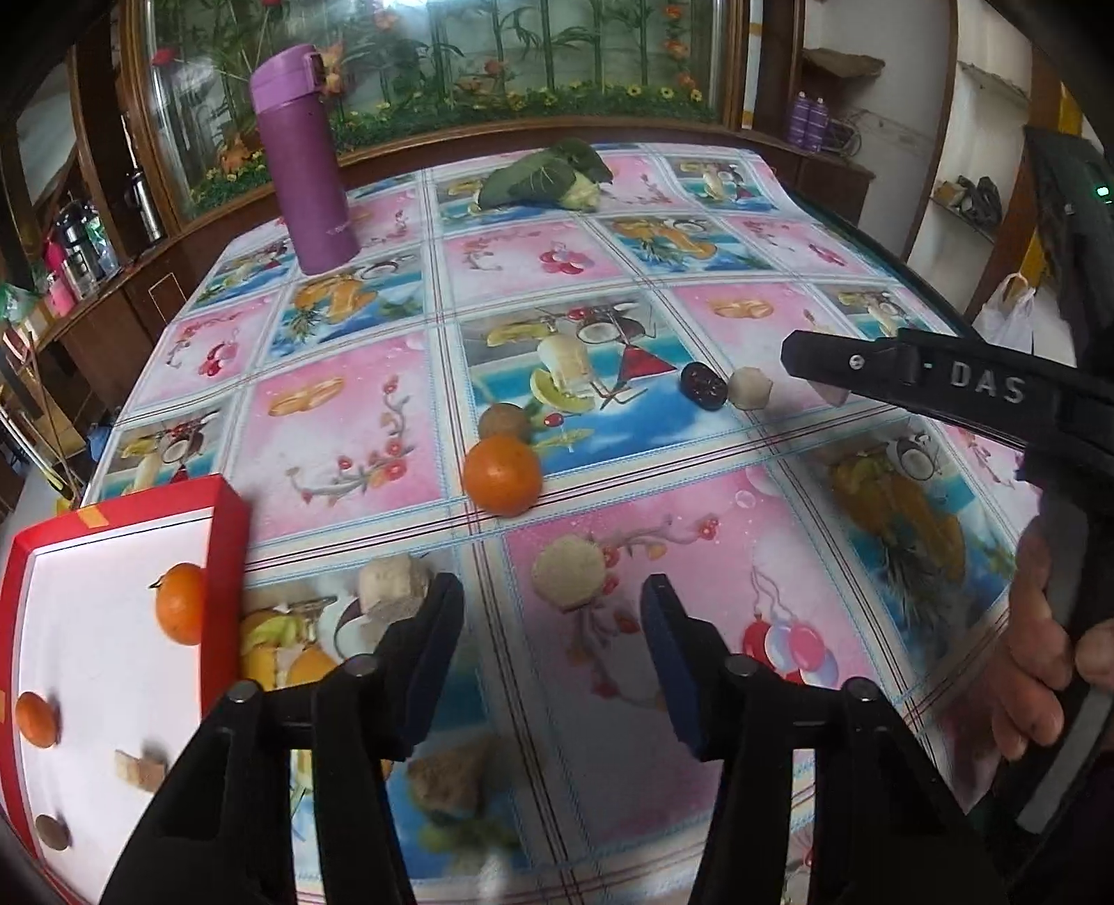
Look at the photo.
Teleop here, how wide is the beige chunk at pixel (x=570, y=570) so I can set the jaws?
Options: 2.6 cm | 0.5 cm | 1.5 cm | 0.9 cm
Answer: 2.6 cm
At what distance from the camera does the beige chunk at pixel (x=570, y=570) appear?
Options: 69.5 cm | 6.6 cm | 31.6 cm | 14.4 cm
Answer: 14.4 cm
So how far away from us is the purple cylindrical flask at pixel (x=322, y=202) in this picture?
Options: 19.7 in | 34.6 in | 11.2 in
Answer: 11.2 in
